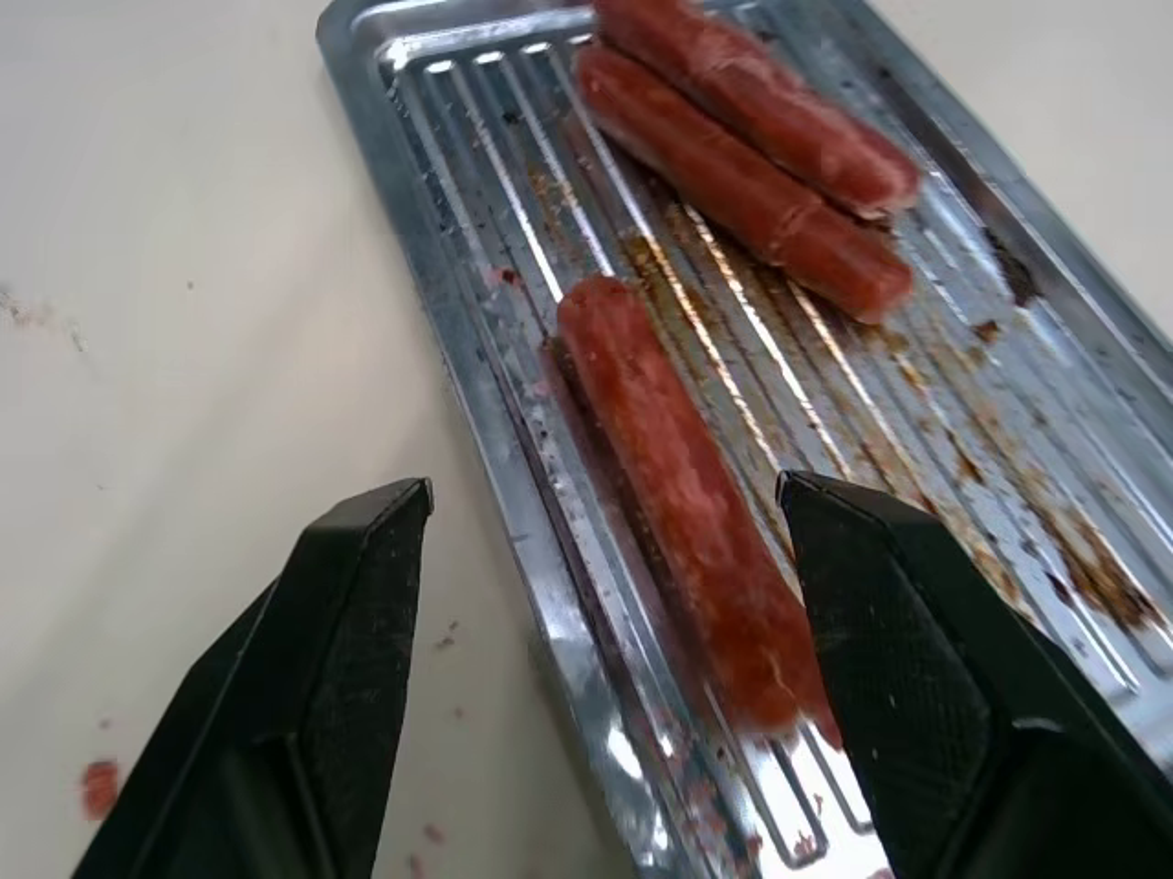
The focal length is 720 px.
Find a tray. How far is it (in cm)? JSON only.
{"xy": [1003, 403], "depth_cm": 16.5}
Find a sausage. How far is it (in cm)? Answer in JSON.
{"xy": [789, 227], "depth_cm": 16.5}
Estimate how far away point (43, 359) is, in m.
0.164
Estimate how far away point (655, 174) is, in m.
0.185
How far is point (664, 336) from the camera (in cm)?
16.3
